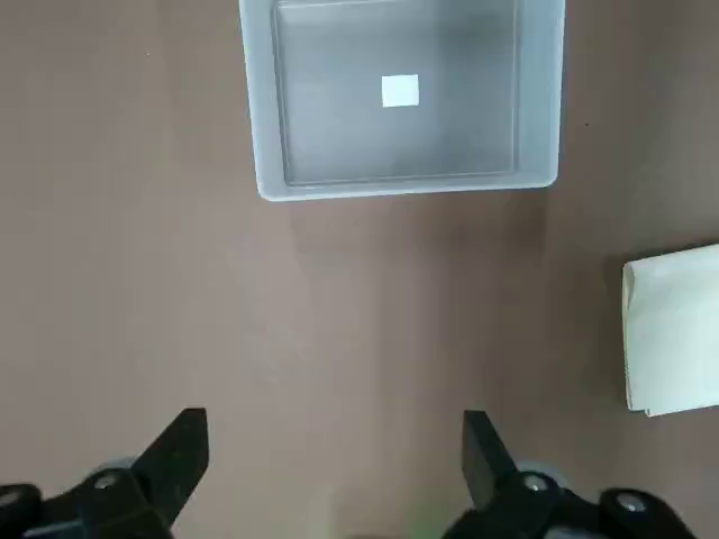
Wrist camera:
How wide is the small white label from the gripper's point of view?
A. 0.014 m
B. 0.046 m
C. 0.026 m
D. 0.082 m
B

From where this photo was taken, how far away is the small white label?
A. 0.248 m
B. 0.539 m
B

